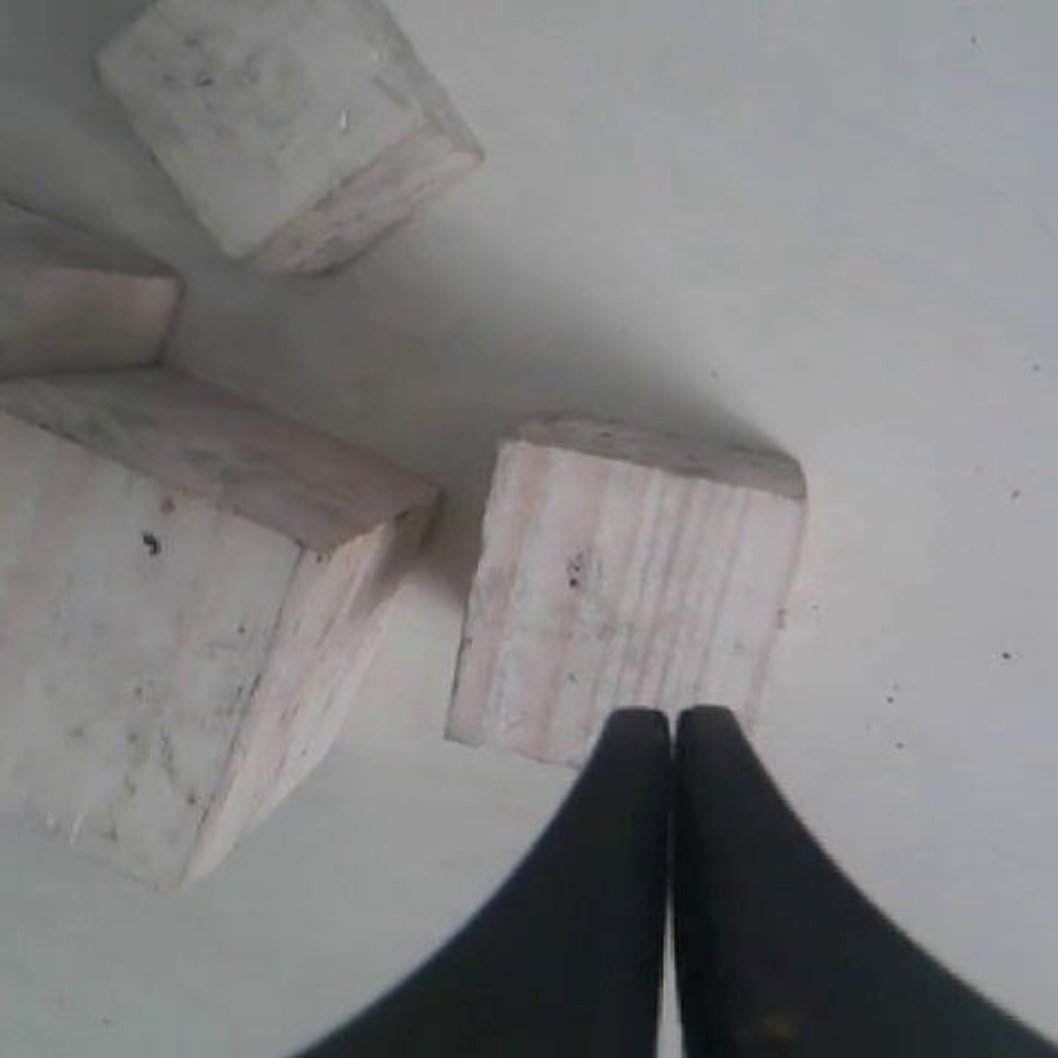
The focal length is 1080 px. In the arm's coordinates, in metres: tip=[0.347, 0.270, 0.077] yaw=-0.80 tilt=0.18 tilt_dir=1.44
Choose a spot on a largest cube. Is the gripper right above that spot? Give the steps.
Largest cube: at (181, 556)
Spot straight below the gripper: (695, 622)
Offset right in the picture ≈ -0.075 m
Offset up in the picture ≈ 0.010 m
Picture right, in the arm's axes = (cos(yaw), sin(yaw)) = (cos(-0.80), sin(-0.80)) = (0.697, -0.717)
Picture up, in the arm's axes = (-sin(yaw), cos(yaw)) = (0.717, 0.697)
Move = offset right · picture right + offset up · picture up = -0.075 · (0.697, -0.717) + 0.010 · (0.717, 0.697) = (-0.045, 0.061) m
Goal = tip + move = (0.347, 0.270) + (-0.045, 0.061) = (0.302, 0.331) m
Distance to move = √((-0.045)² + 0.061²) = 0.076 m
Lined up (within 0.02 m)? 0.076 ≥ 0.02, so no
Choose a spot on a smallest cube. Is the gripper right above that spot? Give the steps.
Smallest cube: at (296, 120)
Spot straight below the gripper: (695, 622)
Offset right in the picture ≈ -0.065 m
Offset up in the picture ≈ 0.075 m
Picture right, in the arm's axes = (cos(yaw), sin(yaw)) = (cos(-0.80), sin(-0.80)) = (0.697, -0.717)
Picture up, in the arm's axes = (-sin(yaw), cos(yaw)) = (0.717, 0.697)
Move = offset right · picture right + offset up · picture up = -0.065 · (0.697, -0.717) + 0.075 · (0.717, 0.697) = (0.008, 0.099) m
Goal = tip + move = (0.347, 0.270) + (0.008, 0.099) = (0.355, 0.369) m
Distance to move = √(0.008² + 0.099²) = 0.099 m
Lined up (within 0.02 m)? 0.099 ≥ 0.02, so no
